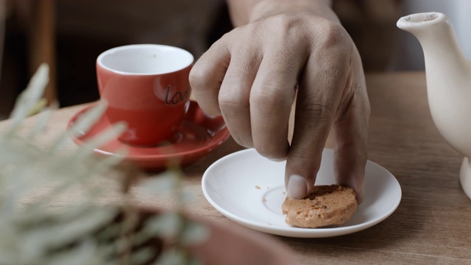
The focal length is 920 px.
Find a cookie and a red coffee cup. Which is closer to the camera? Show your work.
Cookie: at (321, 207), depth ≈ 61.0 cm
Red coffee cup: at (145, 90), depth ≈ 71.1 cm
Comparison: 61.0 < 71.1
Closer: cookie
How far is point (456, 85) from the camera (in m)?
0.645
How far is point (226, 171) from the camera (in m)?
0.687
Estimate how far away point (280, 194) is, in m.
0.670
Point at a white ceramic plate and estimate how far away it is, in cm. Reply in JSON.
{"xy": [266, 194], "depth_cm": 66.9}
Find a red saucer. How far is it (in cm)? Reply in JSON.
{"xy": [179, 150], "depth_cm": 74.0}
